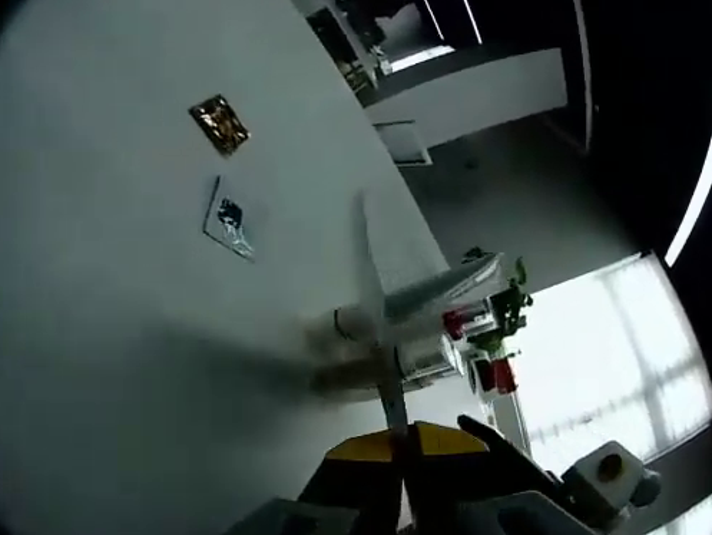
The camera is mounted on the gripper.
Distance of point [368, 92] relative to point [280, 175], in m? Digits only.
2.924
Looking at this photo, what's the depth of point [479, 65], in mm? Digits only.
2188
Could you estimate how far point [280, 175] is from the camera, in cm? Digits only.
34.2
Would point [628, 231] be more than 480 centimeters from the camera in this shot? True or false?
false
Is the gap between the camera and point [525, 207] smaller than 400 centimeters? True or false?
true
